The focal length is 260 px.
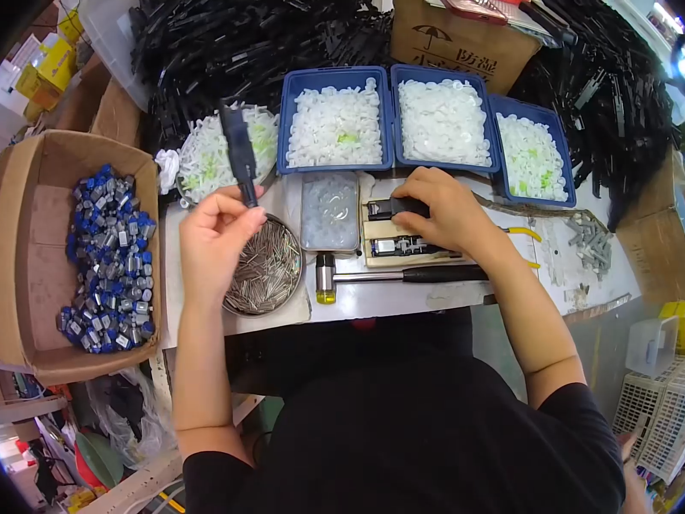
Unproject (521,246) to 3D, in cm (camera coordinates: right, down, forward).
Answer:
(26.4, -1.7, 32.6)

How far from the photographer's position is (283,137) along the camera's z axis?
1.023ft

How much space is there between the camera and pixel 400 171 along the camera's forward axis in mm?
353

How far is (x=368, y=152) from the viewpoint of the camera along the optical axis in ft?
1.046

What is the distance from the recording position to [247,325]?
0.333m

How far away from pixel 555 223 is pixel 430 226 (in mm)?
259

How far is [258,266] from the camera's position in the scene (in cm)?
34.3

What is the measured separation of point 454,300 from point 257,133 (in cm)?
35.8

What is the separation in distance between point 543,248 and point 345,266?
30.9 cm

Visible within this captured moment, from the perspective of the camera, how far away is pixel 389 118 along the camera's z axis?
0.302 metres

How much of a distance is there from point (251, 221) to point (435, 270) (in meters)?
0.225

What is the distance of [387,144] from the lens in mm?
304

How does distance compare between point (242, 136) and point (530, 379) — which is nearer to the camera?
point (242, 136)

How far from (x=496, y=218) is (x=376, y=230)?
183 mm

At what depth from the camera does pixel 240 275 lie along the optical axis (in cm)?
34.1

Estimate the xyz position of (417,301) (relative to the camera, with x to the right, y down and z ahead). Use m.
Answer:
(0.096, 0.057, 0.325)

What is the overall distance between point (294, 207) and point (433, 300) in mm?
225

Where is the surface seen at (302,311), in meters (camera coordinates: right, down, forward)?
(-0.052, 0.070, 0.332)

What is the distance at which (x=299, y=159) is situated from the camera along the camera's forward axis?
31.7 centimetres
